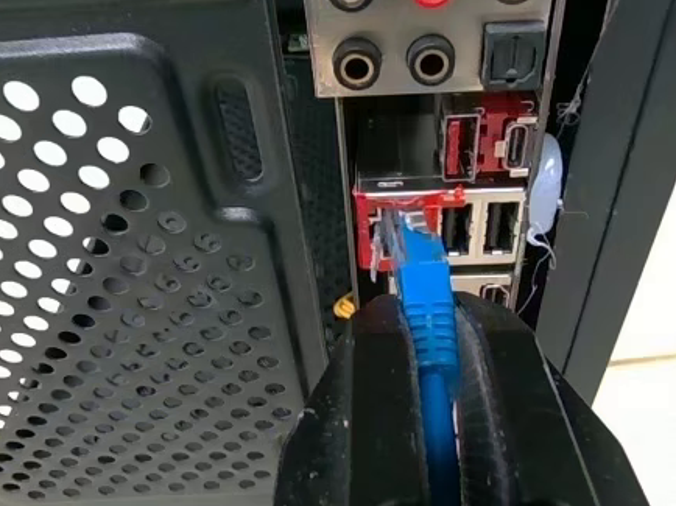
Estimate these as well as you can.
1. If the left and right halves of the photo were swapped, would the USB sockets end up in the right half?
no
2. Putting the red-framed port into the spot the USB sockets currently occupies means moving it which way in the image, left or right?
right
